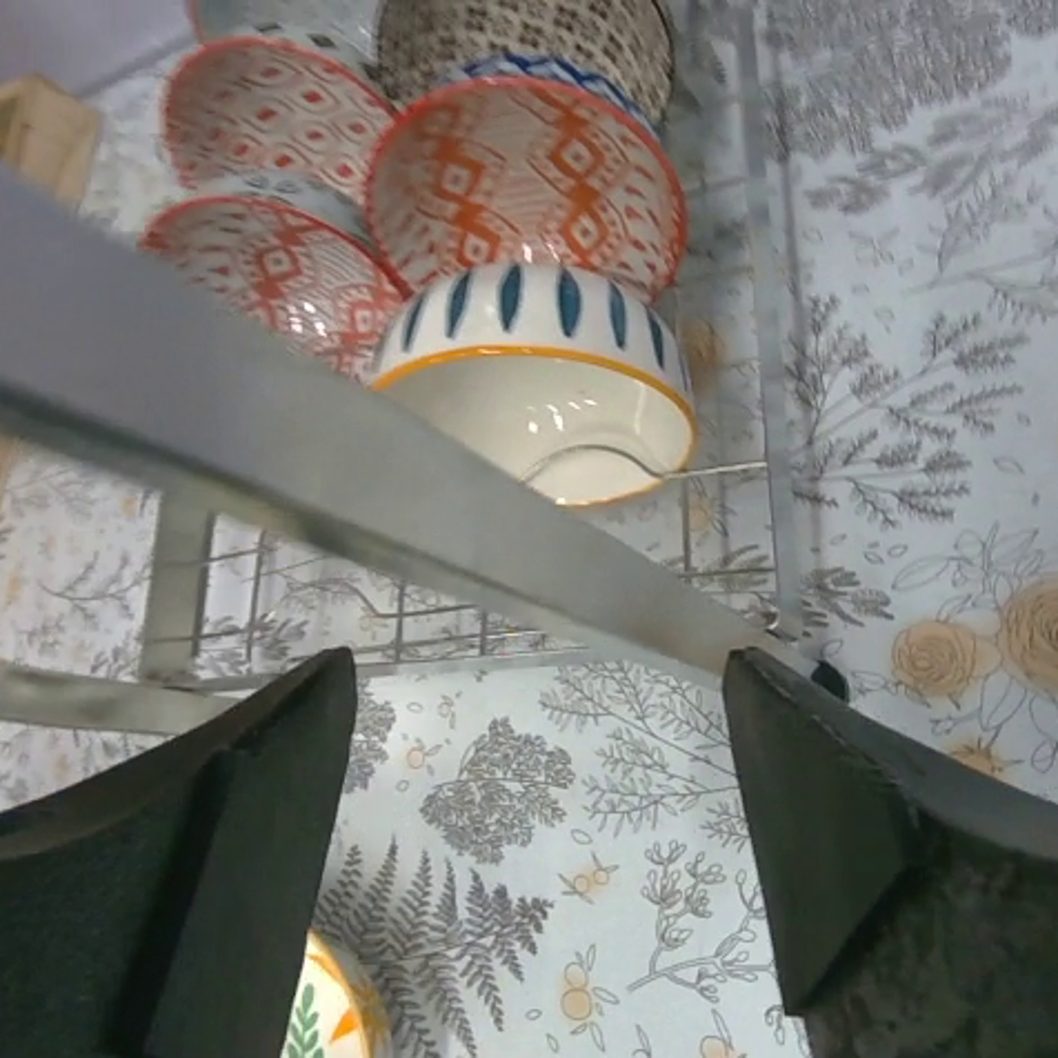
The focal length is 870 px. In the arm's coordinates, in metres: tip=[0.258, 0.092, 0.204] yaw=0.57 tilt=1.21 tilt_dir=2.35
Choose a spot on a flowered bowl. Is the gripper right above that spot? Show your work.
Flowered bowl: pixel (252, 101)
Going straight down, the gripper lands at: (809, 726)
Error right in the image ≈ -0.171 m
Error up in the image ≈ 0.246 m
Image right, in the arm's axes = (cos(yaw), sin(yaw)) = (cos(0.57), sin(0.57)) = (0.842, 0.540)
Image up, in the arm's axes = (-sin(yaw), cos(yaw)) = (-0.540, 0.842)
Move = error right · image right + error up · image up = -0.171 · (0.842, 0.540) + 0.246 · (-0.540, 0.842) = (-0.277, 0.115) m
Target = tip + move = (0.258, 0.092) + (-0.277, 0.115) = (-0.019, 0.207) m
Distance to move = √((-0.277)² + 0.115²) = 0.300 m
Lined up (within 0.02 m)? 0.300 ≥ 0.02, so no
